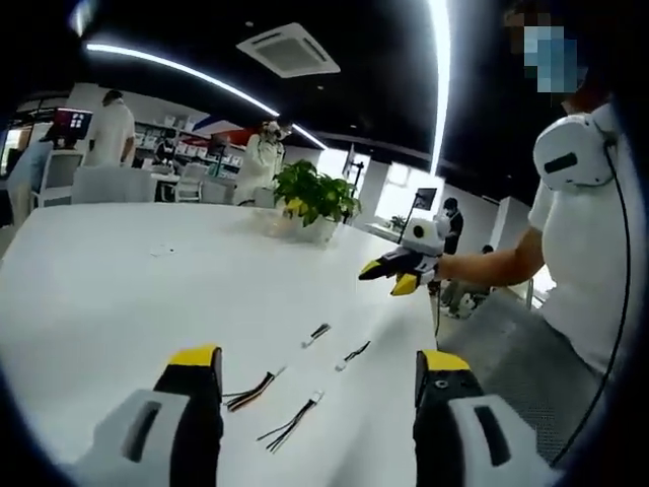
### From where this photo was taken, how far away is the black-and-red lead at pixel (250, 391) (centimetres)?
18 cm

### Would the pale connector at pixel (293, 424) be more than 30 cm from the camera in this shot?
No

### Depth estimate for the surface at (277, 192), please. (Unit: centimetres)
86 cm

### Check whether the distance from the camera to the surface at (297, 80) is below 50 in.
No

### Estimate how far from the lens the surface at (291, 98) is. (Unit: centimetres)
345 cm

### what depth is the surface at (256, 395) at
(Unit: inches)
7 in

